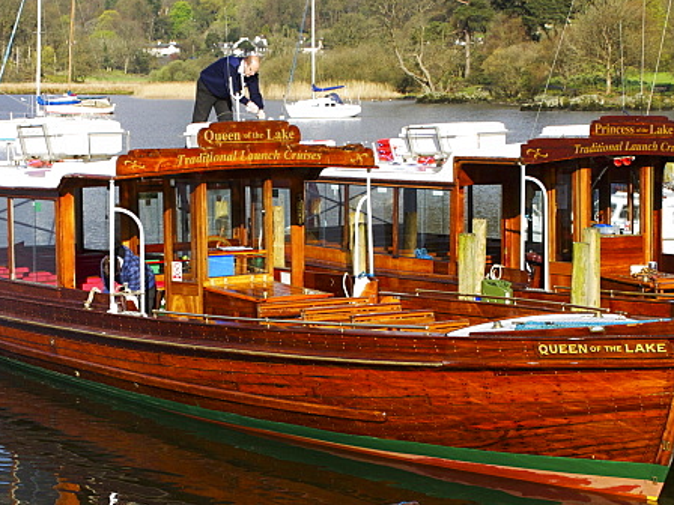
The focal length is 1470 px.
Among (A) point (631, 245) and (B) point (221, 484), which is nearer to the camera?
(B) point (221, 484)

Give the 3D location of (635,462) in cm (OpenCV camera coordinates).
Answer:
(334, 235, 1641)

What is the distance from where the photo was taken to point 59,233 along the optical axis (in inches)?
834

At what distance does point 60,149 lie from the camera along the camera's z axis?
2131 cm

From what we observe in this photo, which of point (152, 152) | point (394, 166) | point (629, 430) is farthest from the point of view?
point (394, 166)

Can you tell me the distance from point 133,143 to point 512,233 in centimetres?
5265

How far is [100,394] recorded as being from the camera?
21.9 meters

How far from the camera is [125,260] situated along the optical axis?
66.7 ft

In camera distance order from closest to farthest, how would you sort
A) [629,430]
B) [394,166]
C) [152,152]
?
[629,430] → [152,152] → [394,166]

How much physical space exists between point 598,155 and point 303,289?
15.5 ft

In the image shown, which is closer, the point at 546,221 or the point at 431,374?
the point at 431,374

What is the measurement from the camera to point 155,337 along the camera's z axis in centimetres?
1949

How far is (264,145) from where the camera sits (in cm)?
1959

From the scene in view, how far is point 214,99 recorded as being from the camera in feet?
78.0

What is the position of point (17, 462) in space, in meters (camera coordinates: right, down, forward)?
(-4.20, 2.75, 19.04)

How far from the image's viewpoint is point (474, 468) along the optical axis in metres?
17.2

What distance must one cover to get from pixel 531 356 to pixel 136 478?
5.36 metres

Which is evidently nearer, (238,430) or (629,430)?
(629,430)

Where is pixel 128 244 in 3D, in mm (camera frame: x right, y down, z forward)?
(-2910, -116, 20438)

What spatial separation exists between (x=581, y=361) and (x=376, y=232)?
8358mm

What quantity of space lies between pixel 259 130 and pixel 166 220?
71.5 inches

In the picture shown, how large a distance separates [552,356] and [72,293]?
8.15 metres

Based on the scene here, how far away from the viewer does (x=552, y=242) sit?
2171cm
